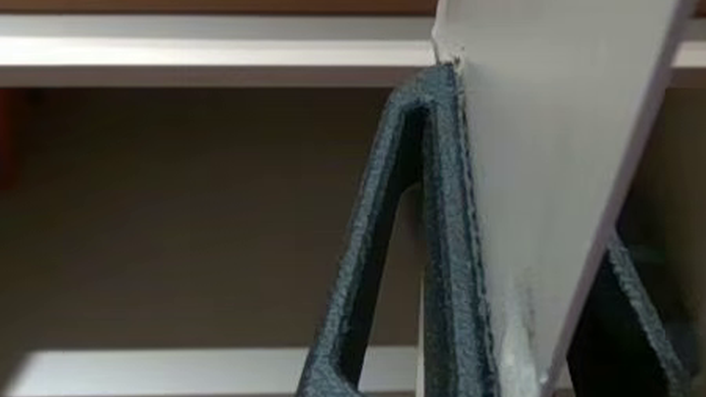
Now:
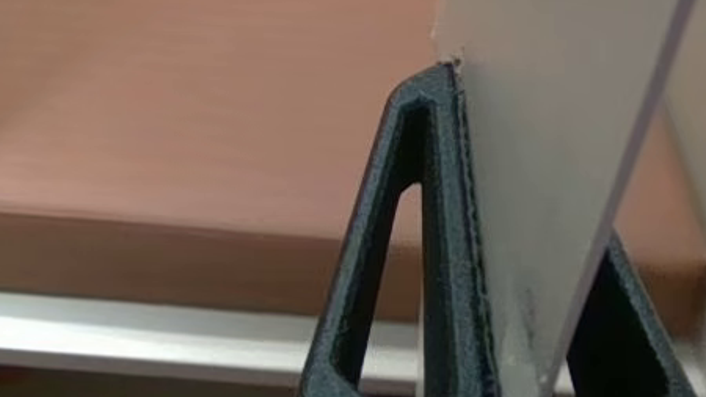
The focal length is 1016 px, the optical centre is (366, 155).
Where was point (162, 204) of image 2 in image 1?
out of view
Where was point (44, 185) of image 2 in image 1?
out of view
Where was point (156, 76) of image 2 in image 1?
out of view
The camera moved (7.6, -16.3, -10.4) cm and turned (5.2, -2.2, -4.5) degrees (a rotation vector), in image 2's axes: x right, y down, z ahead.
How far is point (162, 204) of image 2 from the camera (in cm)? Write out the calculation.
Match in image 1: out of view, so can't triangulate
Depth by eye ~ 78.4 cm
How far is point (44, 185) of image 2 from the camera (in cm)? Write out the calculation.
Match in image 1: out of view, so can't triangulate
Depth by eye ~ 79.0 cm
